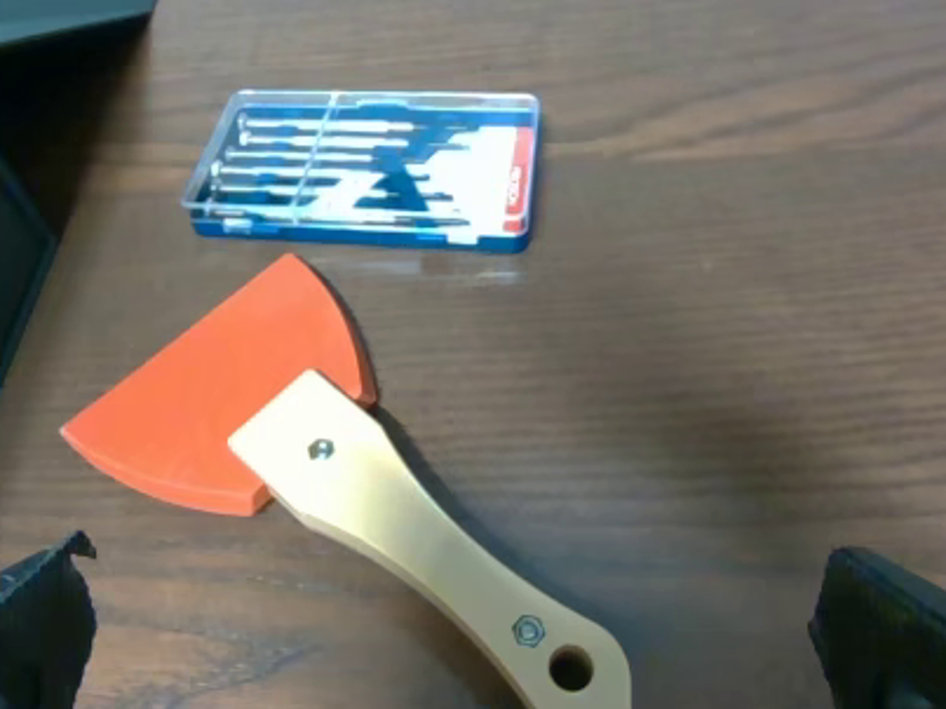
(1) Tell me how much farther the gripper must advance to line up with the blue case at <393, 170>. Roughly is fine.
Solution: 9in.
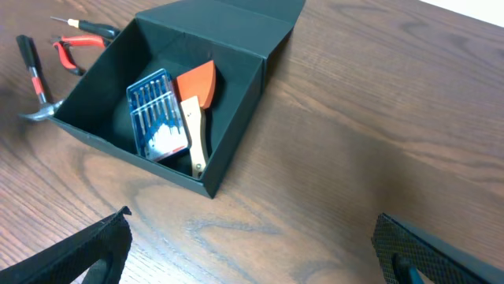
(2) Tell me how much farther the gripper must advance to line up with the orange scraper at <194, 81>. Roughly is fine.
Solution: 12in.
